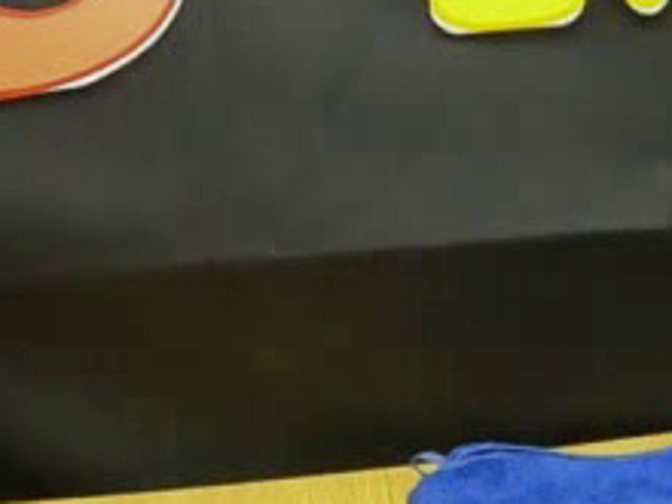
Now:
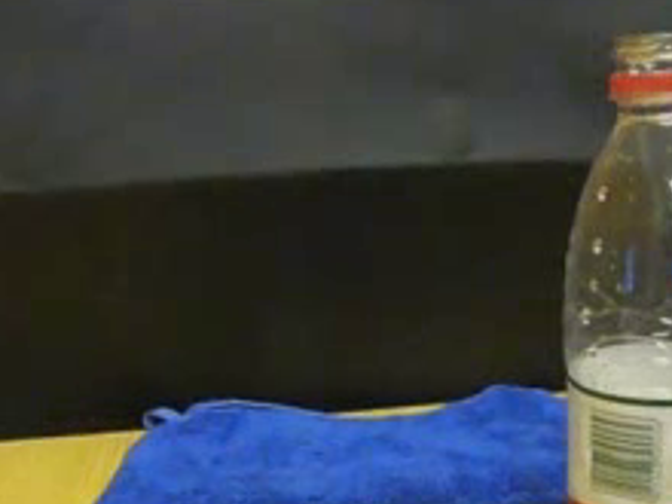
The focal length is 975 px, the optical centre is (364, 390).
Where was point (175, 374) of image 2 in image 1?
[428, 422]
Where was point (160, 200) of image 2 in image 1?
[417, 262]
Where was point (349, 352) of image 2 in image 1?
[585, 395]
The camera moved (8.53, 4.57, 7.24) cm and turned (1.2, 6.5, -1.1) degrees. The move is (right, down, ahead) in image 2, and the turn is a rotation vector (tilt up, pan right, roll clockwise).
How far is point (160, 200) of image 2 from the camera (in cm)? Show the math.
Same point in image 1: (417, 262)
Lens distortion: too large to triangulate
Depth by eye ≈ 55.5 cm
